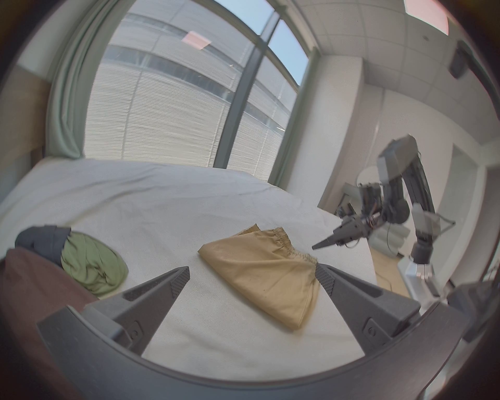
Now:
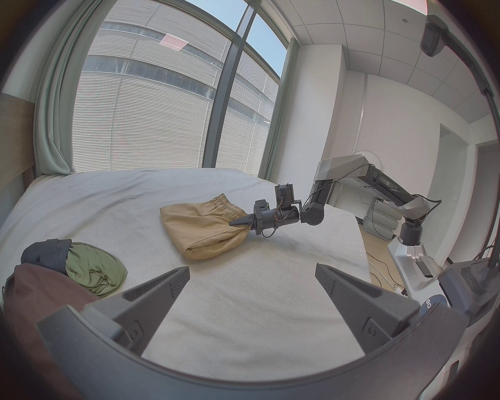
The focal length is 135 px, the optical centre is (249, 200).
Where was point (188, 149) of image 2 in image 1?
[200, 148]
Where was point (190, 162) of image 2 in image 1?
[201, 161]
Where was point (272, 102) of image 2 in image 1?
[287, 109]
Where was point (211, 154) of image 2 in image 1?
[224, 155]
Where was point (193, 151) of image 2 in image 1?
[205, 152]
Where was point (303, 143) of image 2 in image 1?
[316, 153]
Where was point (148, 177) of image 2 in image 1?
[158, 172]
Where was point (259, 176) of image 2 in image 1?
[269, 182]
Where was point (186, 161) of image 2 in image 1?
[197, 160]
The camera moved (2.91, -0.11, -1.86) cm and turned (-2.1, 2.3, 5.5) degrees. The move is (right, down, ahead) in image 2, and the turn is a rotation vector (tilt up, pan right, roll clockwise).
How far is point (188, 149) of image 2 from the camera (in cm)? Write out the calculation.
Same point in image 1: (200, 148)
Lens distortion: too large to triangulate
Estimated depth ≈ 130.9 cm
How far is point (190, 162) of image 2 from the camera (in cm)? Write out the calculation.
Same point in image 1: (201, 161)
Lens distortion: small
Corrected for the turn = (201, 161) rotated by (2.1, -2.3, -5.5) degrees = (190, 160)
Shift in y = 160 - 162 = -2 px, too small to triangulate
Estimated depth ≈ 139.4 cm
